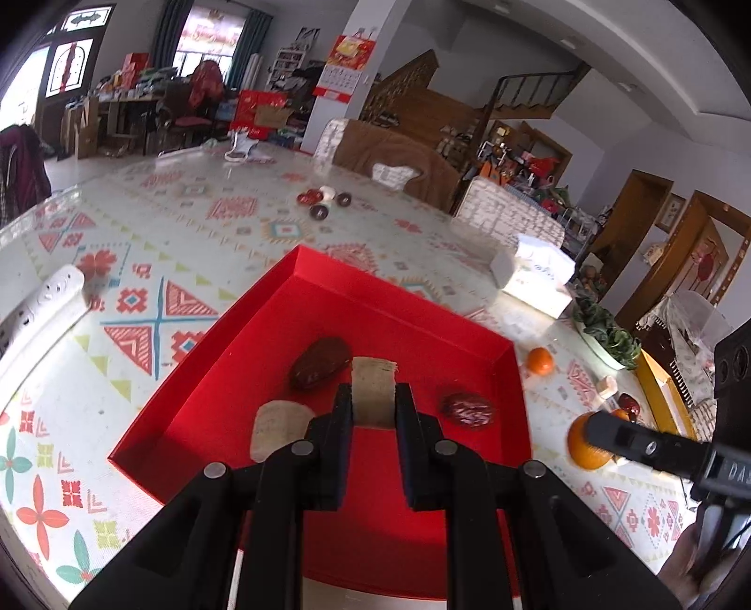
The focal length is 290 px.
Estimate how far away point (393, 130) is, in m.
3.144
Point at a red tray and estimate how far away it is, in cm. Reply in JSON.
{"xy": [226, 376], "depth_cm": 17.1}
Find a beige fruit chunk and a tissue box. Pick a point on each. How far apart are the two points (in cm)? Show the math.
Beige fruit chunk: pixel (372, 392), depth ≈ 10.6 cm
Tissue box: pixel (535, 277), depth ≈ 41.5 cm
Offset in the image plane ≈ 27.8 cm
Depth offset = 41.5 - 10.6 = 30.9 cm
Total distance = sqrt(offset in the image plane^2 + depth offset^2) = sqrt(27.8^2 + 30.9^2) = 41.6 cm
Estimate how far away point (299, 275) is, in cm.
27.5
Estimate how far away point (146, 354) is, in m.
0.157
